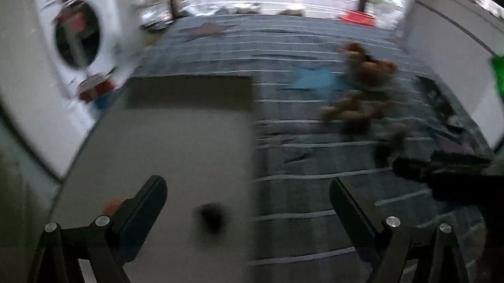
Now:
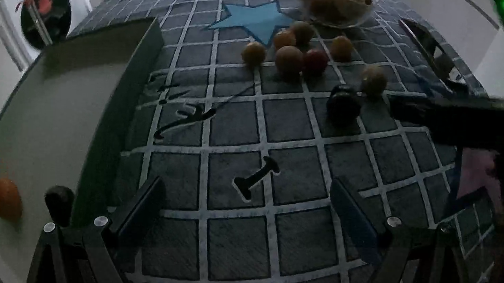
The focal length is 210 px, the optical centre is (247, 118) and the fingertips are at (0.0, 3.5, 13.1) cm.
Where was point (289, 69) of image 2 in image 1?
[351, 126]
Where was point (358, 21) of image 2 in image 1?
[388, 84]
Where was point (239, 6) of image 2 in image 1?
[302, 69]
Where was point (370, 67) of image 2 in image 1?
[398, 124]
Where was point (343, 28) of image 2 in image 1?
[378, 91]
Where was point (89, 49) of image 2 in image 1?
[176, 91]
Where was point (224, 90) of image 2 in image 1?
[313, 138]
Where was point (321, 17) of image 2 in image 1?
[364, 83]
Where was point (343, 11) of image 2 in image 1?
[379, 79]
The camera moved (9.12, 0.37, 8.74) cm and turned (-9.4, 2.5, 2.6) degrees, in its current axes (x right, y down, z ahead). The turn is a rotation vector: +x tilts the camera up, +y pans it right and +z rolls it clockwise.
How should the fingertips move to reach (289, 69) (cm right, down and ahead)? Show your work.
In image 1: (351, 126)
Lens distortion: too large to triangulate
Depth ≈ 17.2 cm
Right of the camera ≈ 3.6 cm
Down from the camera ≈ -4.2 cm
From the fingertips = (right, down, depth) - fingertips = (3.6, -4.2, 17.2) - (0.0, 3.5, 13.1) = (3.6, -7.7, 4.1) cm
Would the fingertips close on that exact spot? no
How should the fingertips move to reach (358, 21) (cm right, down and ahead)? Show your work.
In image 1: (388, 84)
Lens distortion: too large to triangulate
Depth ≈ 22.2 cm
Right of the camera ≈ 14.3 cm
Down from the camera ≈ -12.5 cm
From the fingertips = (right, down, depth) - fingertips = (14.3, -12.5, 22.2) - (0.0, 3.5, 13.1) = (14.3, -16.0, 9.1) cm
Would the fingertips close on that exact spot? no
